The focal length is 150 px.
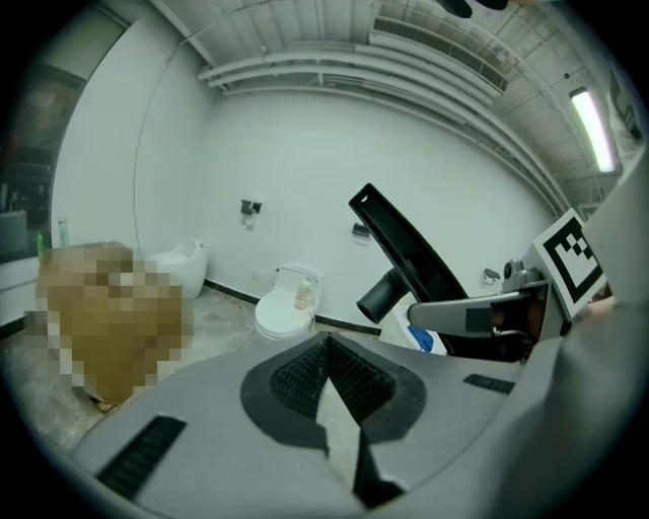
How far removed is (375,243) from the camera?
4.684 feet

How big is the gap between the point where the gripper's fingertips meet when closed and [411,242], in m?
0.130

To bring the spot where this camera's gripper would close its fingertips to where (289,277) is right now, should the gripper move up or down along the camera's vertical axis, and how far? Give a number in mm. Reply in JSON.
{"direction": "down", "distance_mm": 106}

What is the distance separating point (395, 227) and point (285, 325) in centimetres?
77.5

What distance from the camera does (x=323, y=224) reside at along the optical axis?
142.1 cm

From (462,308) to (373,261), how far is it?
1409 millimetres

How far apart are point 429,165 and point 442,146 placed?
0.339 meters

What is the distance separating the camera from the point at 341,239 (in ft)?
4.714

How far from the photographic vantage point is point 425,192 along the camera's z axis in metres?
1.316

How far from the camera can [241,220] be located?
144.7 centimetres

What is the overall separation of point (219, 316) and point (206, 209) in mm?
1191

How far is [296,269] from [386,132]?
1.603 meters

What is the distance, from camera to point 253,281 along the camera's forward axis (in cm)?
155.5

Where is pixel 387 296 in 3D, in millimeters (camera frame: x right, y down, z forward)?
(73, 47, 174)

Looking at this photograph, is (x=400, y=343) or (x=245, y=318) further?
(x=245, y=318)

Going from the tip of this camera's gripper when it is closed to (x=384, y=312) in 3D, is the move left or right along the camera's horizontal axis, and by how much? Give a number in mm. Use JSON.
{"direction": "right", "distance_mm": 61}

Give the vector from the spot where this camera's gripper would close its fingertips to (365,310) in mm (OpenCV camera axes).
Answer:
(37, 10, 63)

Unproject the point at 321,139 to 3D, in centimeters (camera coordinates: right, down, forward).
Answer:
(-5.2, -115.8, 128.1)

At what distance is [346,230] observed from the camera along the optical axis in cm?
142.1

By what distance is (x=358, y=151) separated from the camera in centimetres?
128.7

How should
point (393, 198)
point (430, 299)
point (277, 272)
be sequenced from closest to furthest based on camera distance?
1. point (430, 299)
2. point (277, 272)
3. point (393, 198)

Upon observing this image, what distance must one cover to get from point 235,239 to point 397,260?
66.77 inches

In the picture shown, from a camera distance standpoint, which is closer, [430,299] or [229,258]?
[430,299]

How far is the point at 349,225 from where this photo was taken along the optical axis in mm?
1411

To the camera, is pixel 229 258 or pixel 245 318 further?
pixel 229 258

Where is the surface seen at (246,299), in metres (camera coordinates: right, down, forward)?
(-0.903, 0.475, 1.575)

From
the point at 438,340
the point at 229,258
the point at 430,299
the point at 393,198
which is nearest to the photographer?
the point at 430,299
